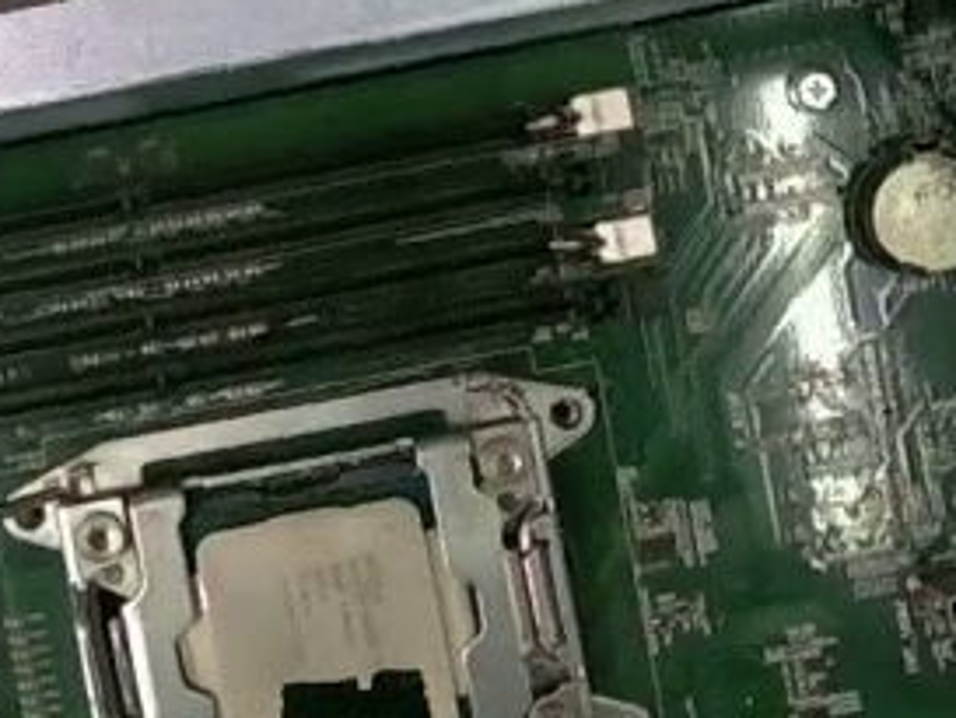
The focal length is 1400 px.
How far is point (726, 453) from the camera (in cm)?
23.8
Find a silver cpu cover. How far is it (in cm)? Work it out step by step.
Position in the image: (348, 537)
Opposite edges: (87, 665), (566, 579)
Size in pixels = sqrt((566 - 87)^2 + (665 - 579)^2) = 487 px
Physical size ≈ 8.2 cm
Depth = focal length * physical size / size in pixels = 1400 * 8.2 / 487 = 23.6 cm
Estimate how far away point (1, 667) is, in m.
0.239
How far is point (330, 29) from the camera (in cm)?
9.0
